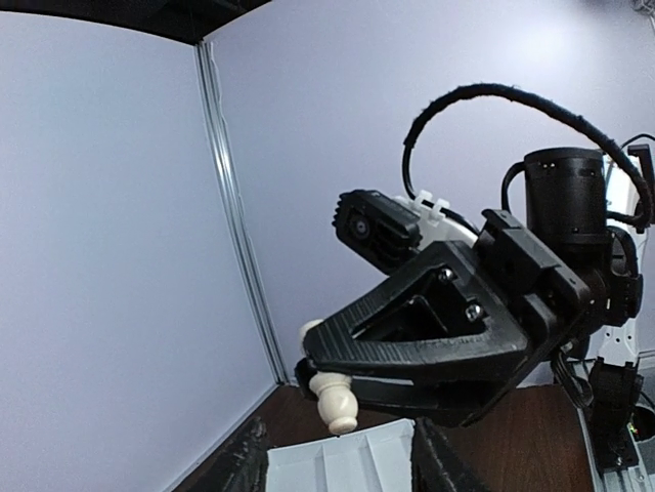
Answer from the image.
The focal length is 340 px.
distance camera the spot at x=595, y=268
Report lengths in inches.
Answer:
7.1in.
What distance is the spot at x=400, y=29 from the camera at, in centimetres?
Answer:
58.4cm.
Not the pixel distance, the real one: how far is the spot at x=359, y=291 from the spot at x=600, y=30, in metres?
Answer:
0.762m.
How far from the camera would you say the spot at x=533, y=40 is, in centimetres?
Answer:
48.7cm.
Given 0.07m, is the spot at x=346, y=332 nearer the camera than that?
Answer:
No.
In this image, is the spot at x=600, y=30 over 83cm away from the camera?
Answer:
No.
